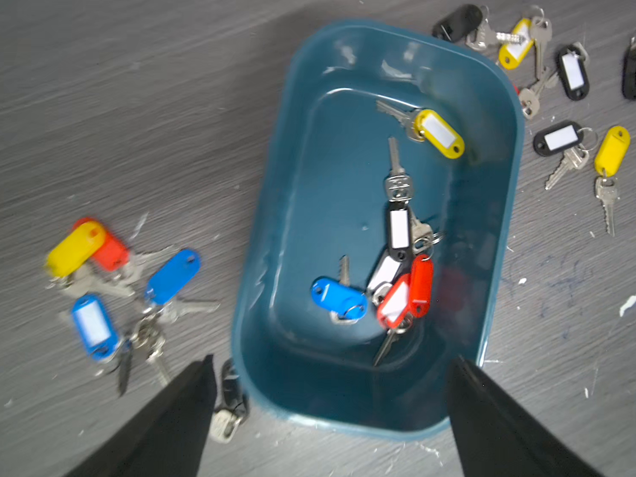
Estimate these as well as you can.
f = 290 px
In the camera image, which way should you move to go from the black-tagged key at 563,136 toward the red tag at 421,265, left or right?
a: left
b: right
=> a
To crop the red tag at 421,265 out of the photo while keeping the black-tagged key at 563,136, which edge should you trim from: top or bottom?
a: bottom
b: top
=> a
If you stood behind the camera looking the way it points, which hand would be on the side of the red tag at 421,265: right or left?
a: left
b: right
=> b
